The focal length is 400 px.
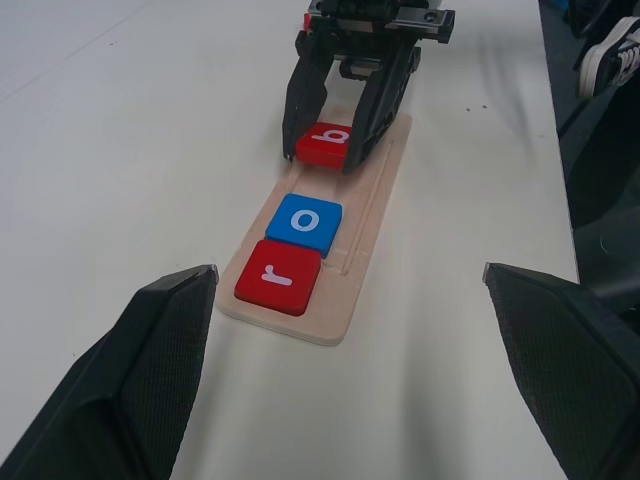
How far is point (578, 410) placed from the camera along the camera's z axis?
0.07 m

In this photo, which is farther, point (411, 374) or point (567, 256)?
point (567, 256)

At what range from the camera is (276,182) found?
0.22m

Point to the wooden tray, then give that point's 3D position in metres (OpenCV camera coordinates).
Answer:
[372,205], at (0.027, -0.019, 0.206)

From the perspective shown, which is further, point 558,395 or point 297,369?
point 297,369

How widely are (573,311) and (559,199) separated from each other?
17.4 cm

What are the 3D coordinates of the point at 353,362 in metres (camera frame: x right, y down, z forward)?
(0.013, 0.048, 0.157)

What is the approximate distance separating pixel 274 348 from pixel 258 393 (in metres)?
0.02

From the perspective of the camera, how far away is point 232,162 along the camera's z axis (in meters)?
0.23

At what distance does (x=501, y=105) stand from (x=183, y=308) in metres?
0.27

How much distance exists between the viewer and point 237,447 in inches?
5.40

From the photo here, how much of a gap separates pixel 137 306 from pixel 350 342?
0.10 m

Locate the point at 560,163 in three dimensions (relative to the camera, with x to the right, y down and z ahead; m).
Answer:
(0.146, -0.047, 0.236)

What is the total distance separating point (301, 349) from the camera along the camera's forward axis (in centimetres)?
16.0

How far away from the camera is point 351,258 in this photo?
184 millimetres

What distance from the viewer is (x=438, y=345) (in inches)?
6.34

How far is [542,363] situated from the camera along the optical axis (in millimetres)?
79

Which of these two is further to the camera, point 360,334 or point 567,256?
point 567,256
